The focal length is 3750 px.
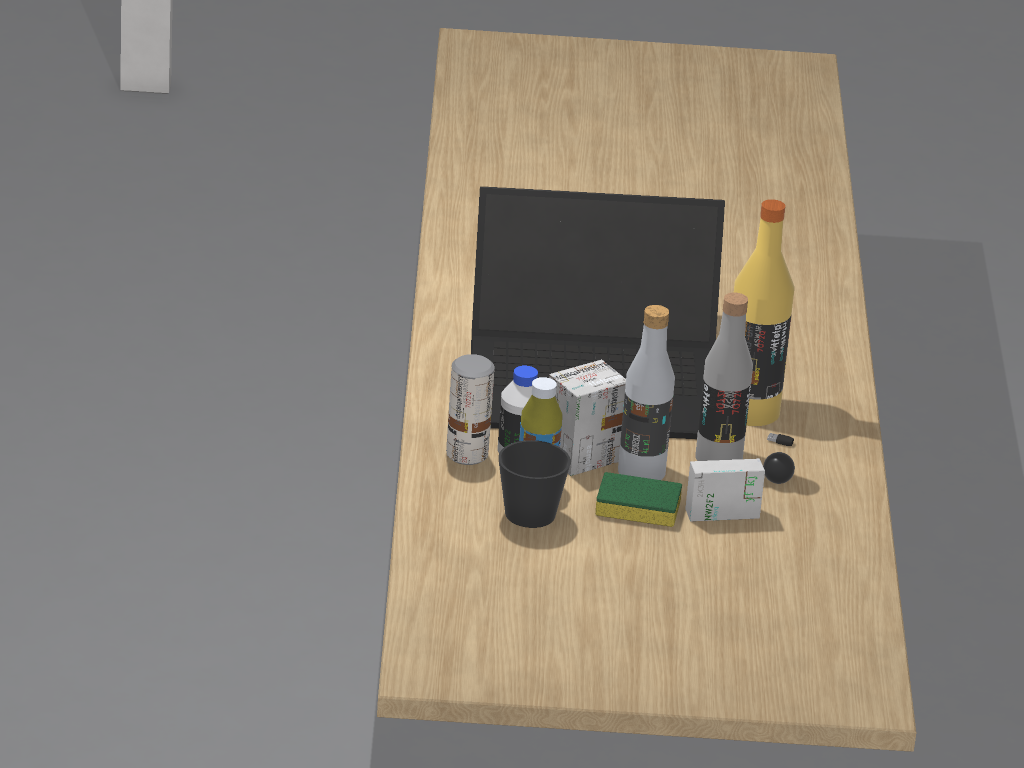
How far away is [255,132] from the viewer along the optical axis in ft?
22.446

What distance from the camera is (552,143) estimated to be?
545.3 cm

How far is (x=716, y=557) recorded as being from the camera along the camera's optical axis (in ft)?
14.885

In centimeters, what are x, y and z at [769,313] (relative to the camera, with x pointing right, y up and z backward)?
(32.4, 8.9, -472.2)

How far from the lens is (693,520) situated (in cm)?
460.2

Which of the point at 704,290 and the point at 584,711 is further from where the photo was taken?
the point at 704,290

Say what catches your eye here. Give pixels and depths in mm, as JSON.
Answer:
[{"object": "box", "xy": [590, 414], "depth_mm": 4642}]

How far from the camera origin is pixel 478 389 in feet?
15.166

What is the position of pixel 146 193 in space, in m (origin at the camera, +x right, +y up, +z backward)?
(-0.645, 0.336, -6.614)

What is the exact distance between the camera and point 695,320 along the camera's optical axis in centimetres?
493.9

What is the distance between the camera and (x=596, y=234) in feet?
16.138

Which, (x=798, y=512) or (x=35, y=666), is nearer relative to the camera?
(x=798, y=512)

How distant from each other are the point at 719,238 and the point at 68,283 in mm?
1730

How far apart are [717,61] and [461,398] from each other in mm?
1262

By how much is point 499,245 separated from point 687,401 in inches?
12.99

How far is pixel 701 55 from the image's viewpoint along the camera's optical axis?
5738 millimetres

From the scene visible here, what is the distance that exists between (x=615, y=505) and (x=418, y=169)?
2.254 m

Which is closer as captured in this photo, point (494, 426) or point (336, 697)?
point (494, 426)
